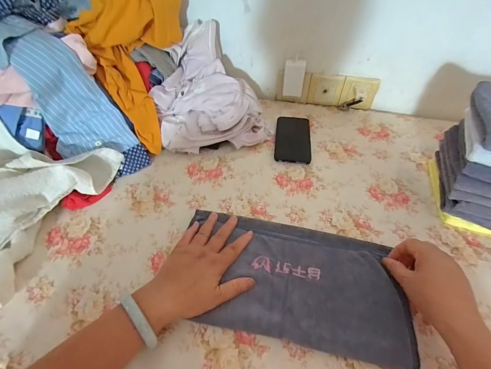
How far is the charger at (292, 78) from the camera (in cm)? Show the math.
Opposite edges: (295, 60), (291, 96)
Actual span across the view: about 9.3 cm
Span in the image = sqrt((295 - 291)^2 + (96 - 60)^2) = 36 px
Focal length: about 270 px
Depth = focal length * actual span / span in the image = 270 * 9.3 / 36 = 69.8 cm
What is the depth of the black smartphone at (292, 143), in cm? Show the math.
Opposite edges: (293, 117), (293, 163)
Actual span across the view: about 10.7 cm
Span in the image = 163 - 117 = 46 px
Depth = focal length * actual span / span in the image = 270 * 10.7 / 46 = 62.8 cm
